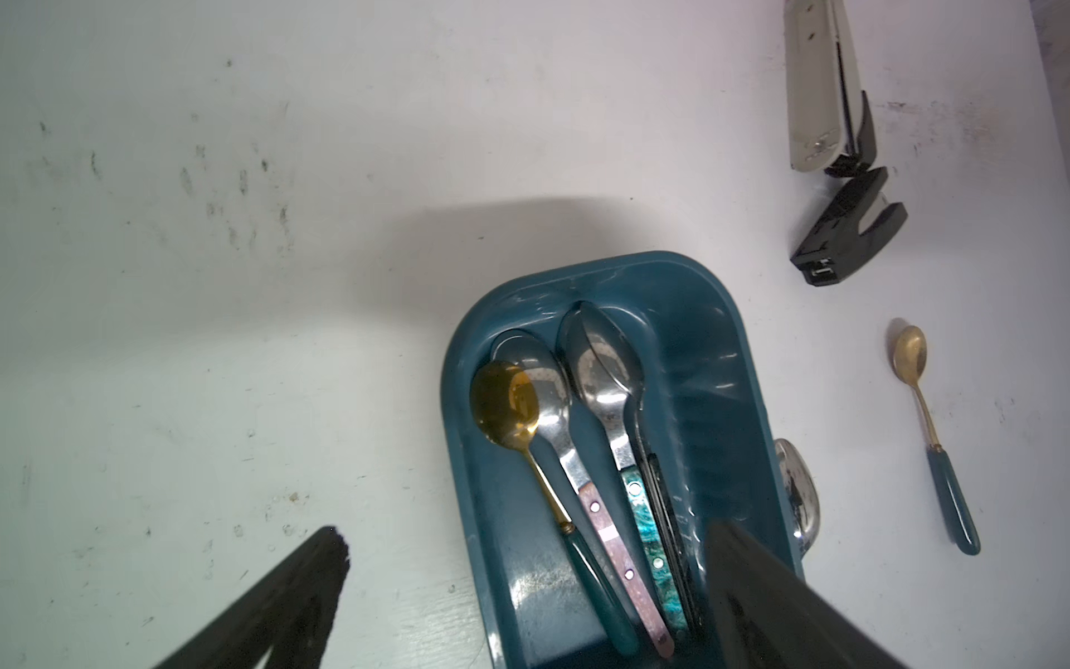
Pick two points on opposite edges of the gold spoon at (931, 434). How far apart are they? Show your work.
Physical size ≈ 18.6 cm
Edge pixels: (903, 330), (963, 551)
Apparent size = sqrt((963 - 903)^2 + (551 - 330)^2) = 229 px
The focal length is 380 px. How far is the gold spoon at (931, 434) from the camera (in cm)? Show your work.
Depth = focal length * physical size / apparent size = 380 * 18.6 / 229 = 30.9 cm
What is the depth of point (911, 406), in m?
0.332
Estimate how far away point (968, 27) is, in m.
0.416
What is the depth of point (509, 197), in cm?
24.6
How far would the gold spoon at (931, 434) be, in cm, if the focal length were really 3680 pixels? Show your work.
Depth = focal length * physical size / apparent size = 3680 * 18.6 / 229 = 298.9 cm
